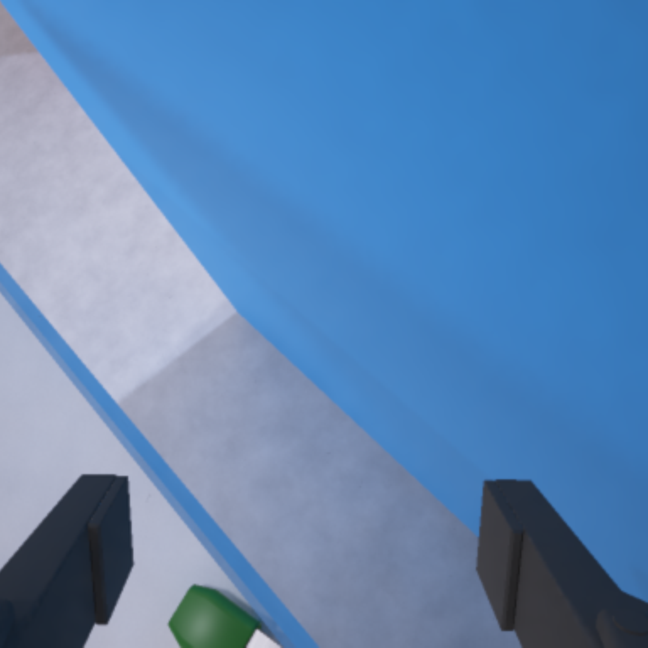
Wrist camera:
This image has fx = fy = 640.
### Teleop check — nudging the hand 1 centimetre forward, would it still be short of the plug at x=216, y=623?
Yep

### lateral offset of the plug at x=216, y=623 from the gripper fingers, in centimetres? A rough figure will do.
Left by 2 centimetres

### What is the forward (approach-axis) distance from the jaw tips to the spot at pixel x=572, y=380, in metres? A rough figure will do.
0.13 metres

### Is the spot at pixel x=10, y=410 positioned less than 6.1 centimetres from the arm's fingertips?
Nope

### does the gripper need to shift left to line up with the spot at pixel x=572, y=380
Nope

